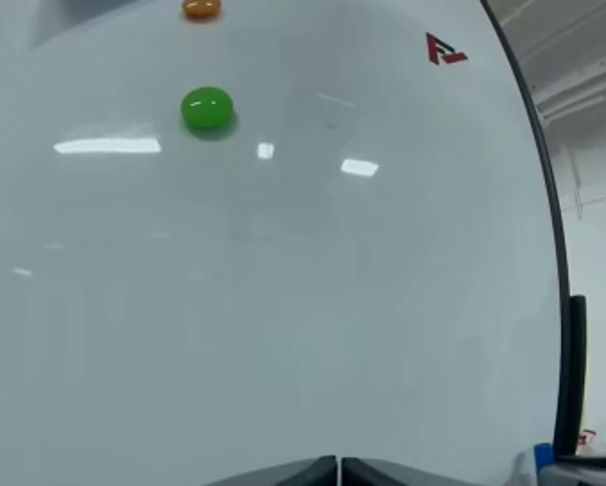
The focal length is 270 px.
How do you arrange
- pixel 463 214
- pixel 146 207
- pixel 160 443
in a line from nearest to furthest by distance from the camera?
pixel 160 443, pixel 146 207, pixel 463 214

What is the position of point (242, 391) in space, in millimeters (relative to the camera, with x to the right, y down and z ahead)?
(-33, 74, 124)

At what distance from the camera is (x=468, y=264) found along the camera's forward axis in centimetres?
18.2

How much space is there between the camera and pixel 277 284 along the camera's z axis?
14.6cm

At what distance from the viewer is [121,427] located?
0.105m

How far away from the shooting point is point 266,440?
0.385ft

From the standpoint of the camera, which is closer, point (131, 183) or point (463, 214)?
point (131, 183)

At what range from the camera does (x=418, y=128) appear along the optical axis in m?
0.209

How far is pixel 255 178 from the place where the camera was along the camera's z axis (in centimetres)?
16.2

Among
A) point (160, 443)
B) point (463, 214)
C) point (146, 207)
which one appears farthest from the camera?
point (463, 214)

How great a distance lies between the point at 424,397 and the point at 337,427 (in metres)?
0.063

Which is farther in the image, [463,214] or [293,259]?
[463,214]

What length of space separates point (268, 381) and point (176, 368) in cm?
4.7

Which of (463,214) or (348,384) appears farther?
(463,214)

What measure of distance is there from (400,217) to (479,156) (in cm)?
12.1

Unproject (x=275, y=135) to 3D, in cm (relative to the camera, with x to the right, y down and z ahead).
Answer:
(-1.8, -6.7, 17.4)

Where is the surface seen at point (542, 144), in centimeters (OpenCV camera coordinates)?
(28.6, -14.4, 27.0)

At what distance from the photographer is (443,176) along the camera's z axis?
7.87 inches

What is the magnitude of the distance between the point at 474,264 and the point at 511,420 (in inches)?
5.52

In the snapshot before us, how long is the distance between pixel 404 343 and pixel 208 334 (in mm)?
115

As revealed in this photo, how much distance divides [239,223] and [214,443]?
0.387ft

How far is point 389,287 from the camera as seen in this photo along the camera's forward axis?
160mm

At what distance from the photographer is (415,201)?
0.185 metres
